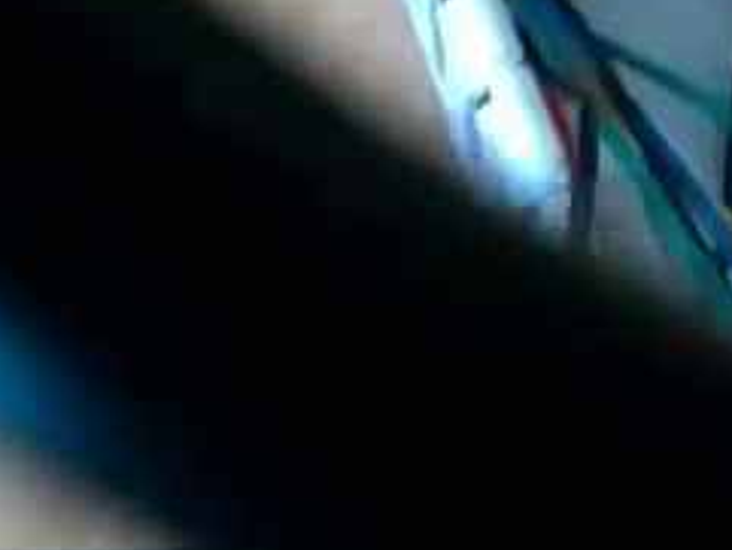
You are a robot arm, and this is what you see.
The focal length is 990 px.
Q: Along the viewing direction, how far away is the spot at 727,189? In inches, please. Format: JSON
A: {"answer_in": 5.9}
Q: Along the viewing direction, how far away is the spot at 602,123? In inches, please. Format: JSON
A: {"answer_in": 6.0}
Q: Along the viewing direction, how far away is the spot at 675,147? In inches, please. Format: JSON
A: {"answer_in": 6.0}
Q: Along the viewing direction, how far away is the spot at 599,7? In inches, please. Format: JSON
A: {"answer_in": 6.2}
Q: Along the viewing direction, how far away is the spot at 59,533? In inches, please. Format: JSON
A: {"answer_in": 5.9}
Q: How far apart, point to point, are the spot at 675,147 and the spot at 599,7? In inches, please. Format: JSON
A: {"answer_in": 1.1}
